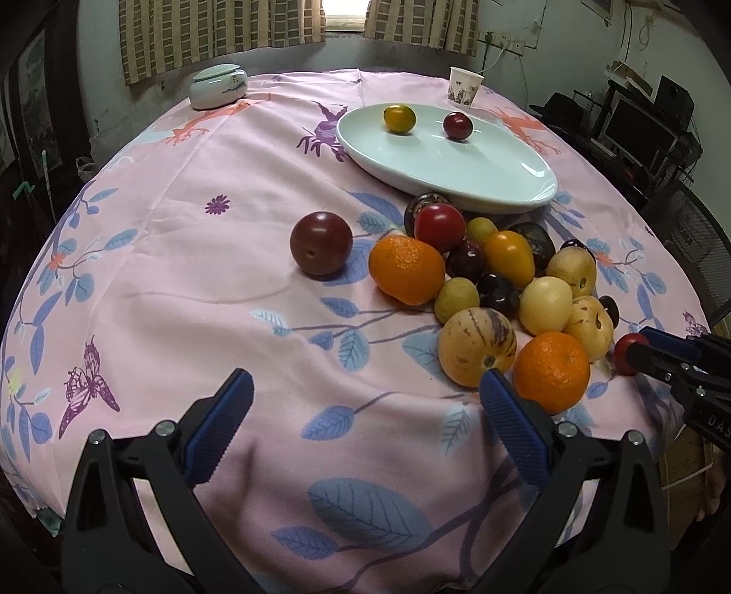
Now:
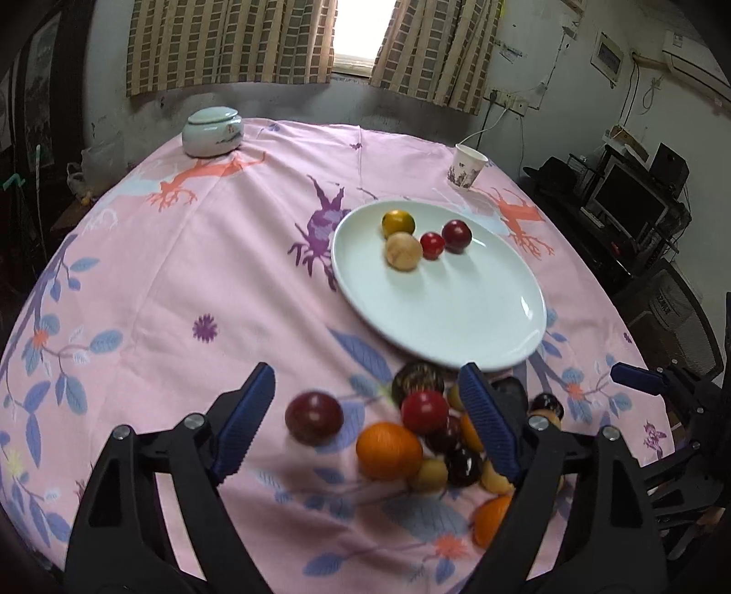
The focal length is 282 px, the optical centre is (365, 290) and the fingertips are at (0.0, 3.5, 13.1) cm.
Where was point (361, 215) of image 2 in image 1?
[364, 110]
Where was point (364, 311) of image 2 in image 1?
[370, 161]
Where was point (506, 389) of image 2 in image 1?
[528, 232]
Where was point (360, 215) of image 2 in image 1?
[363, 110]
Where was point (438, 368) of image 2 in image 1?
[450, 197]
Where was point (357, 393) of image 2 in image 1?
[369, 232]
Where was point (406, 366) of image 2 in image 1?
[417, 198]
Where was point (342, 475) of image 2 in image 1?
[355, 304]
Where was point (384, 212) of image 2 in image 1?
[385, 107]
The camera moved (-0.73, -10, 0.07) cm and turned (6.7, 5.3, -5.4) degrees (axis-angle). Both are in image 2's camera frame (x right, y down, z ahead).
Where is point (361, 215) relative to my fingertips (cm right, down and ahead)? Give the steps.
In image 1: (364, 110)
Lens distortion: too large to triangulate
Depth ≈ 32.9 cm
Right of the camera ≈ -0.5 cm
Down from the camera ≈ -8.9 cm
Offset = (right, down, depth) - fingertips = (-0.5, -8.9, 32.9) - (0.0, 3.5, 13.1) = (-0.5, -12.4, 19.8) cm
Between the fingers? no
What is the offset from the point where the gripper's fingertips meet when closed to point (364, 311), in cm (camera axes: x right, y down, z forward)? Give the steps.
In image 1: (370, 161)
Lens distortion: too large to triangulate
Depth ≈ 22.4 cm
Right of the camera = (x - centre x) · depth / focal length = (364 - 365) · 22.4 / 282 = -0.1 cm
Down from the camera = (y - centre y) · depth / focal length = (311 - 290) · 22.4 / 282 = 1.7 cm
Offset = (right, down, depth) - fingertips = (-0.1, 1.7, 22.4) - (0.0, 3.5, 13.1) = (-0.1, -1.8, 9.3) cm
Between the fingers? no
